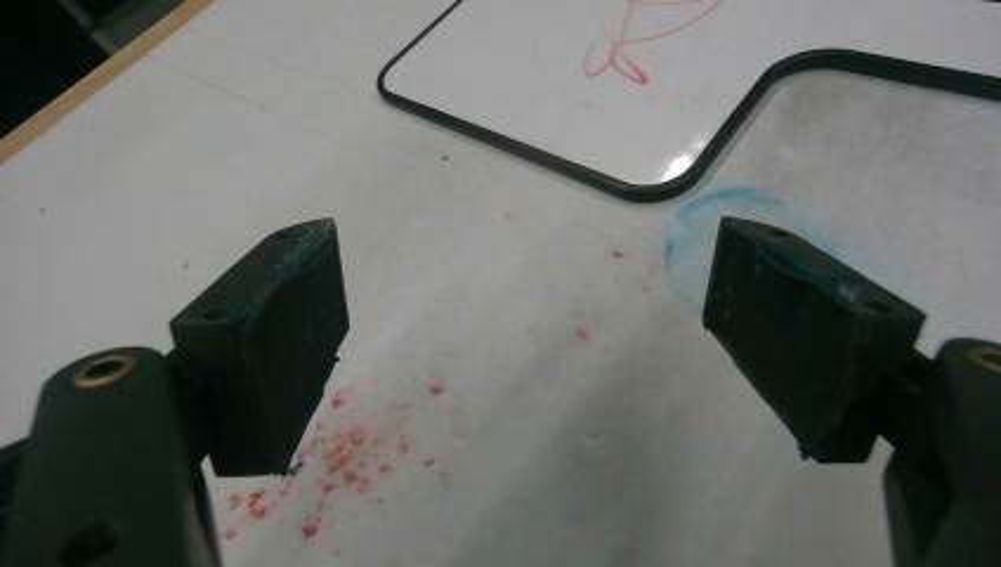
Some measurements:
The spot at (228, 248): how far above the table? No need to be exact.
0.00 meters.
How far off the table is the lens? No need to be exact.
0.14 meters.
